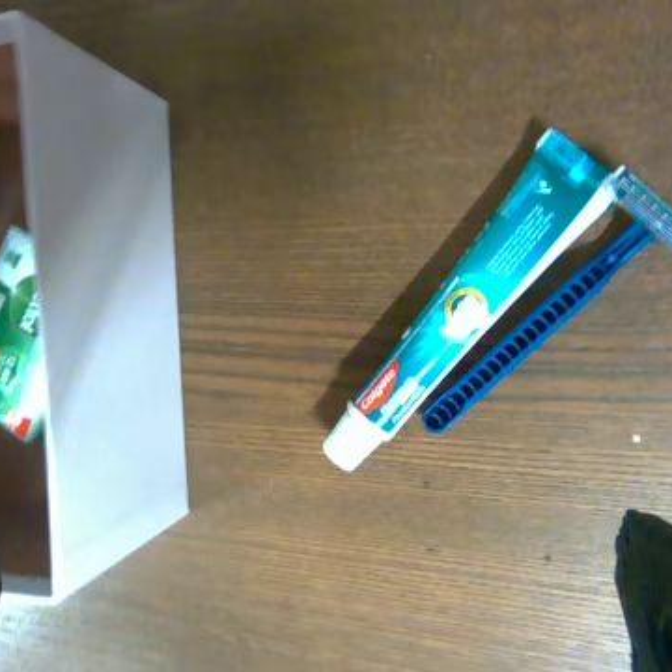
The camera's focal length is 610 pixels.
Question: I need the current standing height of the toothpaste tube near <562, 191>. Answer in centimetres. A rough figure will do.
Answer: approximately 2 cm

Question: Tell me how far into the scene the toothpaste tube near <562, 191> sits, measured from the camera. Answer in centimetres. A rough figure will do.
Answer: approximately 22 cm

